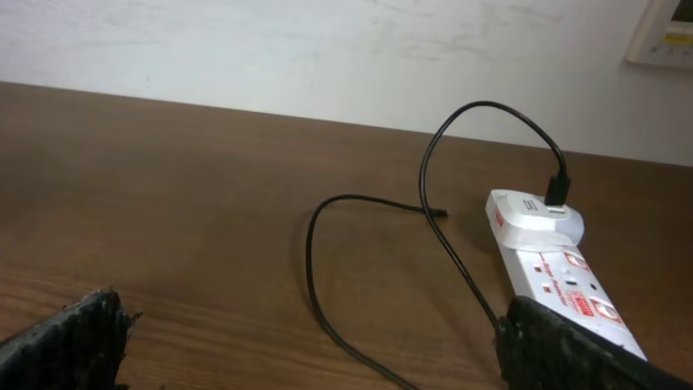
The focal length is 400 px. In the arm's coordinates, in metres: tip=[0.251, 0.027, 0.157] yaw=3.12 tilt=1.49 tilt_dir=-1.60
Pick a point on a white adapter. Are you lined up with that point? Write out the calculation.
White adapter: pixel (537, 230)
Where the gripper would land if it went straight down: below the picture
Gap right in the picture ~ 0.195 m
Gap up in the picture ~ 0.203 m
Picture right, in the arm's axes = (cos(yaw), sin(yaw)) = (cos(3.12), sin(3.12)) = (-1.000, 0.022)
Picture up, in the arm's axes = (-sin(yaw), cos(yaw)) = (-0.022, -1.000)
Move = gap right * picture right + gap up * picture up = 0.195 * (-1.000, 0.022) + 0.203 * (-0.022, -1.000) = (-0.199, -0.199) m
Goal = tip + move = (0.251, 0.027) + (-0.199, -0.199) = (0.052, -0.172) m
Distance to move = sqrt((-0.199)**2 + (-0.199)**2) = 0.281 m
Lined up (within 0.02 m)? 0.281 >= 0.02, so no
